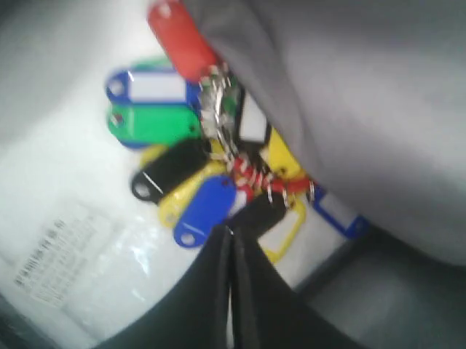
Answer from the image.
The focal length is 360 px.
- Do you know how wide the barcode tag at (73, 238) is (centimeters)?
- approximately 2.8 centimeters
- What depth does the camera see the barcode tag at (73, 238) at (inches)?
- approximately 7.6 inches
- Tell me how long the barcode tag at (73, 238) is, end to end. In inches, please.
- approximately 2.2 inches
